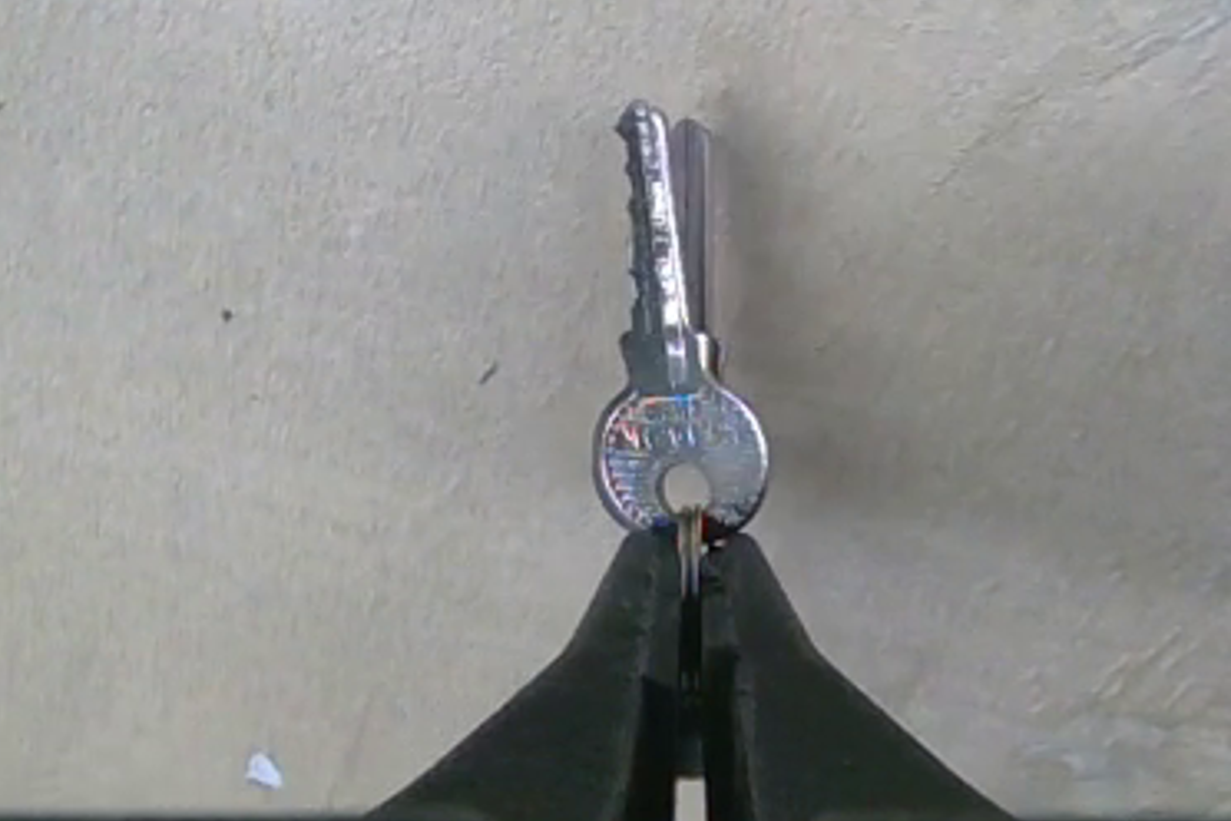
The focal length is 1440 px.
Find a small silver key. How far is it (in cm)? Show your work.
Pixel: (676, 428)
Opposite edges: (681, 124), (681, 511)
Size in the image = 511 - 124 = 387 px
Real size ≈ 4.1 cm
Depth = focal length * real size / size in the image = 1440 * 4.1 / 387 = 15.3 cm
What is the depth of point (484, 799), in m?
0.081
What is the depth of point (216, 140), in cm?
16.2
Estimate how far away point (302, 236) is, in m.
0.166
